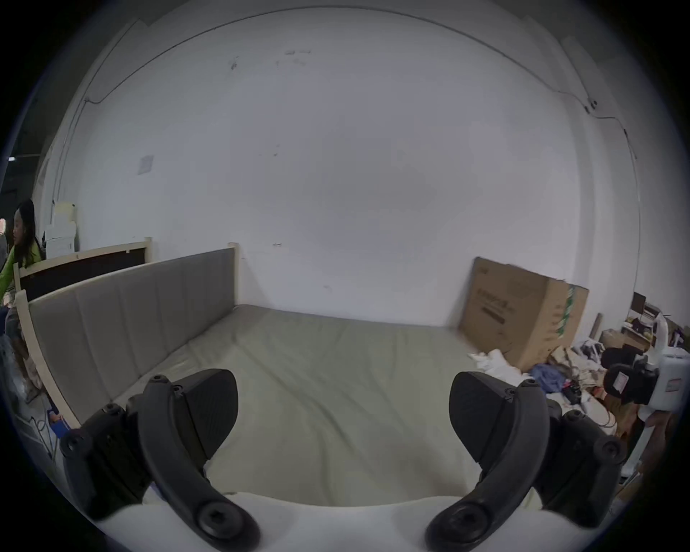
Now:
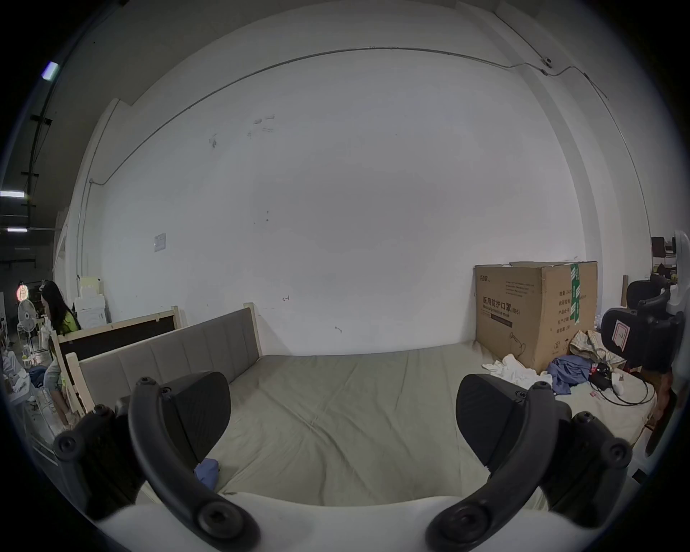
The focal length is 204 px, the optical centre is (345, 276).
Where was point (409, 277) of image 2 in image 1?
[412, 251]
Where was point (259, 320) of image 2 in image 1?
[242, 264]
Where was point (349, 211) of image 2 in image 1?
[368, 167]
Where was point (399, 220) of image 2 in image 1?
[416, 191]
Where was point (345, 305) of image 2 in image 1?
[341, 264]
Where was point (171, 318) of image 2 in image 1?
[143, 250]
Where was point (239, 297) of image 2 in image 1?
[223, 237]
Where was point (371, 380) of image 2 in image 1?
[361, 349]
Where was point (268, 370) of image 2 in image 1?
[247, 323]
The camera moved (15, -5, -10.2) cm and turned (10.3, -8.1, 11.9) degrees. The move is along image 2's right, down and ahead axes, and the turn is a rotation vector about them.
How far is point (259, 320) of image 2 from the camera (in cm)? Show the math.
Match in image 1: (242, 264)
Lens distortion: too large to triangulate
Estimated depth ≈ 135.3 cm
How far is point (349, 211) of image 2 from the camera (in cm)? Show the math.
Match in image 1: (368, 167)
Lens distortion: too large to triangulate
Estimated depth ≈ 124.9 cm
